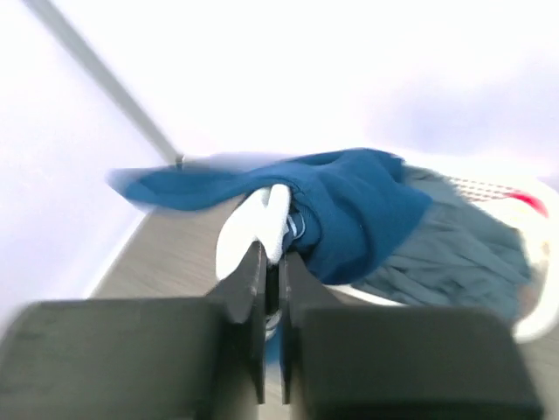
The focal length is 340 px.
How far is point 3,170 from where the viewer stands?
62.4 cm

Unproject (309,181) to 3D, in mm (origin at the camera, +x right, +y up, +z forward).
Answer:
(12, 12, 146)

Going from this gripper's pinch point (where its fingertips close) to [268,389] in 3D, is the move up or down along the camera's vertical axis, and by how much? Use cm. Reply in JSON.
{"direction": "down", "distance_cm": 3.3}

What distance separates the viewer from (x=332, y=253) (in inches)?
5.92

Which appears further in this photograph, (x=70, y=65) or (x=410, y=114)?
(x=70, y=65)

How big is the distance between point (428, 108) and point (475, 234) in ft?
0.569

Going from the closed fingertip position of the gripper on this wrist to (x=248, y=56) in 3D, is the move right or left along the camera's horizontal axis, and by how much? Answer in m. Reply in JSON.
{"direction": "left", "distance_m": 0.046}

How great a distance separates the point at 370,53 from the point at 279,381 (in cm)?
43.8

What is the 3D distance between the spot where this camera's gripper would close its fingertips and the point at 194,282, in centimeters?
55.8

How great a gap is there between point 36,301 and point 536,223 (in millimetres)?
916

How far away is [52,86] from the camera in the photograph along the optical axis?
26.11 inches

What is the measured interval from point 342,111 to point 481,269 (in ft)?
0.955

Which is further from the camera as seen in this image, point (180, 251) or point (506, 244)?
point (180, 251)

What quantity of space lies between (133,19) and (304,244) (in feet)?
1.924

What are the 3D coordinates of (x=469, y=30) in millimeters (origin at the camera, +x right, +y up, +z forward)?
(196, 186, 351)

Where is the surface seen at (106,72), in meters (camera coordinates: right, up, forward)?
(-0.372, 0.292, 0.721)

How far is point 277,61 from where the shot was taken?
49.9 cm

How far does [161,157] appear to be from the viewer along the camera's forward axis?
3.010 feet

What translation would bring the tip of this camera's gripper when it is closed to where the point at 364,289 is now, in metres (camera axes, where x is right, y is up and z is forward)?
(0.117, -0.090, 0.316)

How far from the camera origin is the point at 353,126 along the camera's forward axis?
54.2cm

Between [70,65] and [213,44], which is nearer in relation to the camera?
[213,44]

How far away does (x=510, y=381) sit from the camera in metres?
0.030

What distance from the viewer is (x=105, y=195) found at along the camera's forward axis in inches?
31.60

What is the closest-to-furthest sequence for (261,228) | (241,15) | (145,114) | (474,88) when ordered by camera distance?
(261,228) → (474,88) → (241,15) → (145,114)

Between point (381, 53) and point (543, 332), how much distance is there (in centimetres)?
41.2

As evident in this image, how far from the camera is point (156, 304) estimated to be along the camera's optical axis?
0.115 ft

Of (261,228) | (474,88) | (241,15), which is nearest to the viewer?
(261,228)
